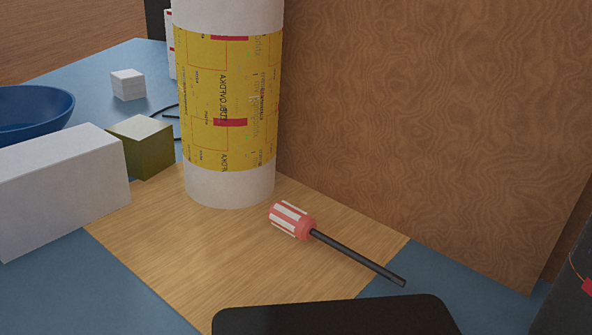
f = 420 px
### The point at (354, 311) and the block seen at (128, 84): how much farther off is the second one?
Roughly 286 mm farther from the camera.

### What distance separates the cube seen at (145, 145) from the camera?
That's 393 mm.

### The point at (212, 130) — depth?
The camera is 339 mm from the point at (212, 130).

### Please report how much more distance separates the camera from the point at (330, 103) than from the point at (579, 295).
Something like 129 mm.

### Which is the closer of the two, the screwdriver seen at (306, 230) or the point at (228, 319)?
The point at (228, 319) is nearer the lens.

